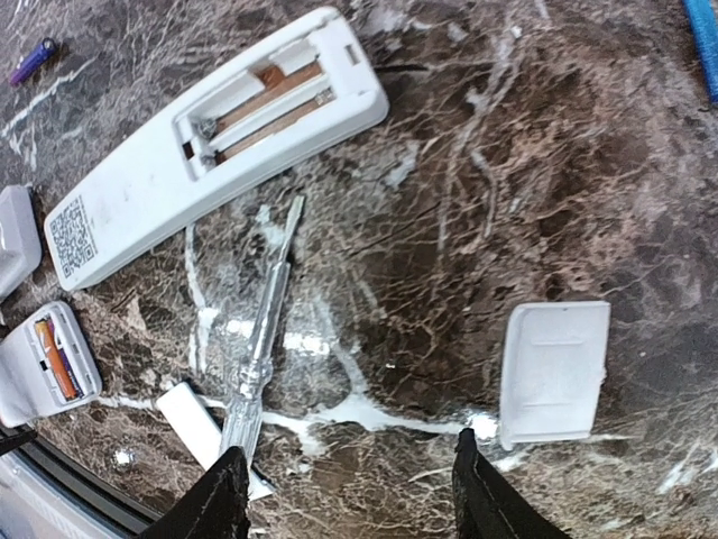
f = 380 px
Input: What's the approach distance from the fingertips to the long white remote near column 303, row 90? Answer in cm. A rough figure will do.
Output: Roughly 5 centimetres.
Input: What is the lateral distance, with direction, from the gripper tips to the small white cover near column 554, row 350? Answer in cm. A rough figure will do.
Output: It comes to 6 centimetres right.
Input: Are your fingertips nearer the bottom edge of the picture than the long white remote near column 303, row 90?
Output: Yes.
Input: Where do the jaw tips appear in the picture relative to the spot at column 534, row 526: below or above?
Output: In the picture, the jaw tips are above the spot at column 534, row 526.
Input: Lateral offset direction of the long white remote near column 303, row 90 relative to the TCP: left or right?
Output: My answer: left.
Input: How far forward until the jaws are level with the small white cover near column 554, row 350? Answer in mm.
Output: Around 24 millimetres forward.
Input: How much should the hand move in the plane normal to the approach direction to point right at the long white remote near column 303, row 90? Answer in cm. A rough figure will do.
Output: Go 1 centimetre left and 9 centimetres up.
